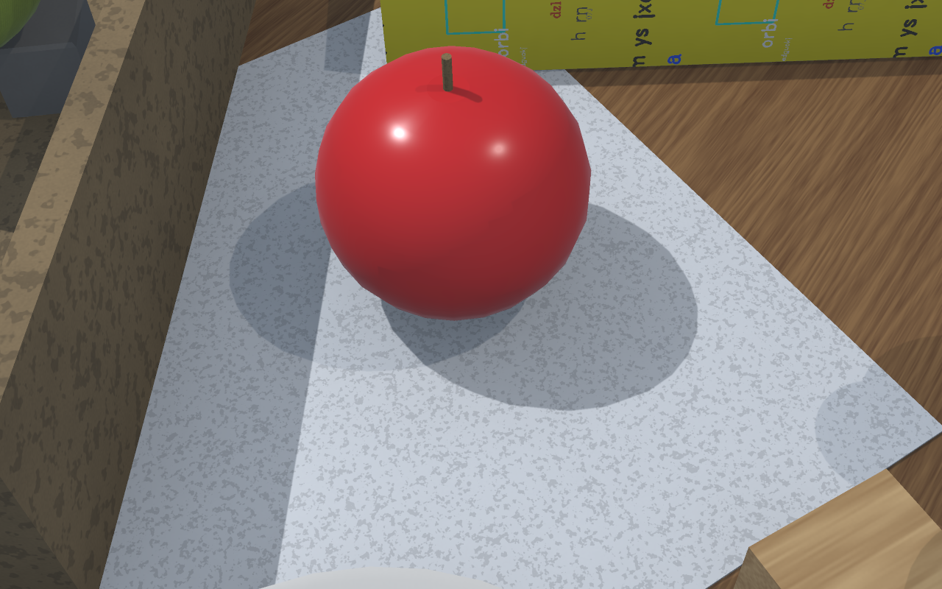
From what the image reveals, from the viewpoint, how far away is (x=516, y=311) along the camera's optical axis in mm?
333

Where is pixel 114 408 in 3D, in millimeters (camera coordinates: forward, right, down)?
(290, -89, 29)

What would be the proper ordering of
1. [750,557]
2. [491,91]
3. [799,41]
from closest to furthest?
[750,557], [491,91], [799,41]

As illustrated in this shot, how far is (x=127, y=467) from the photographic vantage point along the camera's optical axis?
301 mm

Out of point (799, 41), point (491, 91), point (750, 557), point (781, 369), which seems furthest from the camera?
point (799, 41)

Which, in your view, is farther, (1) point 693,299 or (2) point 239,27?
(2) point 239,27

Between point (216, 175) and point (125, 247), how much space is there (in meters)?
0.08

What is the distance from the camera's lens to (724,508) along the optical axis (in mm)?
292

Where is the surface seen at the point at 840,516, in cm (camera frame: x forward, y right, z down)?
(24.9, 7.9, 4.8)

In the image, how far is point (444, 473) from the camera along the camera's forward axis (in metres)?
0.30

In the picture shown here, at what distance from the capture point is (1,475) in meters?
0.23

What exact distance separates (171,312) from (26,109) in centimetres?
10.0

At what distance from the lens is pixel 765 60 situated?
39.4 centimetres

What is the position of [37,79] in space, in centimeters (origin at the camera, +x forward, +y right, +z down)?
(37.1, -13.9, -6.9)

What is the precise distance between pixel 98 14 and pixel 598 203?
0.646ft

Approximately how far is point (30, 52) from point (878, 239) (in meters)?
0.27

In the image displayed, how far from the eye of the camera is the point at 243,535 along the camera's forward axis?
0.29 m

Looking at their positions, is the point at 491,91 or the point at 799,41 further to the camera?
the point at 799,41

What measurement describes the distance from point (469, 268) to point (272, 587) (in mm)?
89

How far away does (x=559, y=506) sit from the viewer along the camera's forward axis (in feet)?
0.96

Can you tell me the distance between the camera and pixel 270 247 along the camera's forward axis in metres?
0.35

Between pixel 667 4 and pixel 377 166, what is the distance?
140 mm
